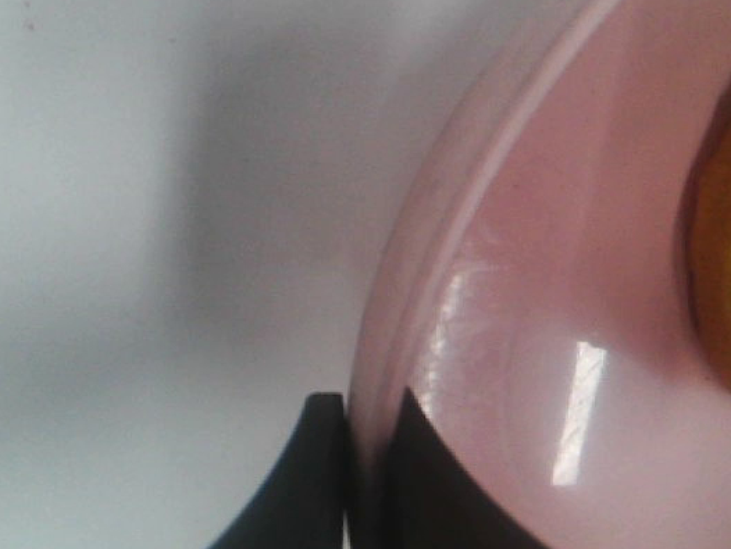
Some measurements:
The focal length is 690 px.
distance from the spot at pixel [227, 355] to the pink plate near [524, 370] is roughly 6.4 cm
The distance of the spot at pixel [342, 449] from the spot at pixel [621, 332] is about 7.5 cm.
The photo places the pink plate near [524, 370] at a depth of 13.8 cm.
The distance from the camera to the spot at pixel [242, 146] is 14.4 cm.
